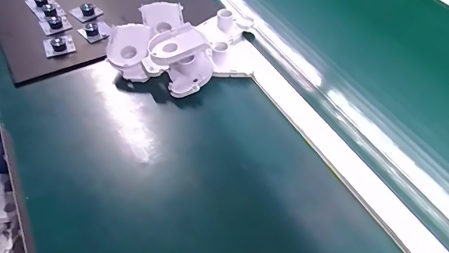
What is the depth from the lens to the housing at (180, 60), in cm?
57.3
